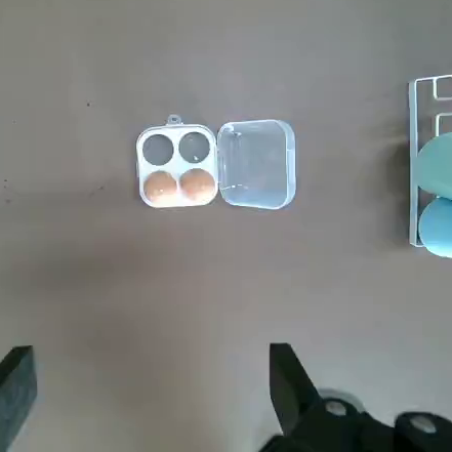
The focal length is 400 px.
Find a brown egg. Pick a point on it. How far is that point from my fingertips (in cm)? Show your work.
Where the fingertips would meet: at (155, 346), depth ≈ 15.6 cm
Brown egg: at (198, 182), depth ≈ 49.9 cm
Ahead = object depth − fingertip depth = 49.9 − 15.6 = 34.3 cm
Right of the fingertips ≈ 3.5 cm
Down from the fingertips ≈ -8.6 cm
Distance = √(ahead² + right² + down²) = √(34.3² + 3.5² + (-8.6)²) = 35.5 cm
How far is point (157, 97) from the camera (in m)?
0.53
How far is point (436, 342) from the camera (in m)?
0.59
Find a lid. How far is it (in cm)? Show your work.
Position in the image: (256, 174)
Edge pixels: (255, 121), (258, 207)
Span in pixels = √((258 − 255)² + (207 − 121)²) = 86 px
Physical span ≈ 10.2 cm
Depth = focal length × physical span / span in pixels = 400 × 10.2 / 86 = 47.4 cm
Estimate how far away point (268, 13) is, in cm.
50.9
